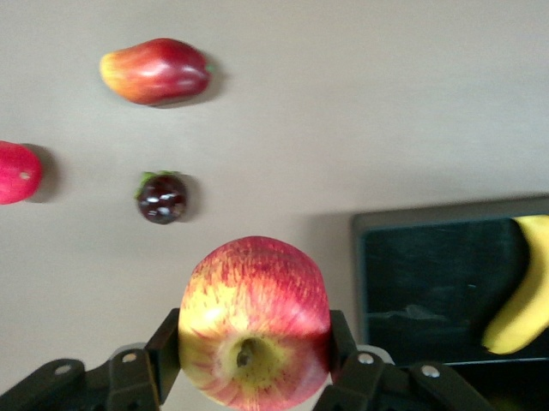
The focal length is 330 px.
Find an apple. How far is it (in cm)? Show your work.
Position in the image: (254, 314)
Endpoints: (178, 323), (329, 323)
Size in pixels = 329 - 178 = 151 px
True size ≈ 6.3 cm
Distance = focal length * true size / size in pixels = 330 * 6.3 / 151 = 13.8 cm
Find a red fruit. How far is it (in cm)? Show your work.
Position in the image: (20, 163)
Endpoints: (21, 145), (21, 199)
Size in pixels = 199 - 145 = 54 px
True size ≈ 6.5 cm
Distance = focal length * true size / size in pixels = 330 * 6.5 / 54 = 39.7 cm
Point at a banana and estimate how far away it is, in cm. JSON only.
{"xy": [523, 317], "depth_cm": 39.3}
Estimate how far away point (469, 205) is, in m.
0.406
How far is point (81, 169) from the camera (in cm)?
42.5
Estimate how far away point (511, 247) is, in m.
0.416
